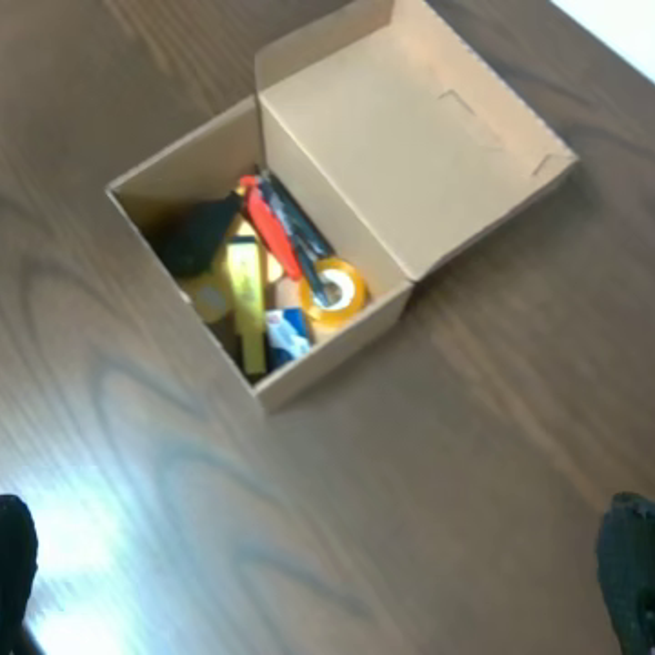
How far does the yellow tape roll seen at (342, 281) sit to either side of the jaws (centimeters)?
My estimate is 2.7 centimeters right.

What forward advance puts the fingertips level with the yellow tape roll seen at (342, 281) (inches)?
Still 15.5 inches.

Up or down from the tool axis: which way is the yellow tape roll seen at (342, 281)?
Go down.

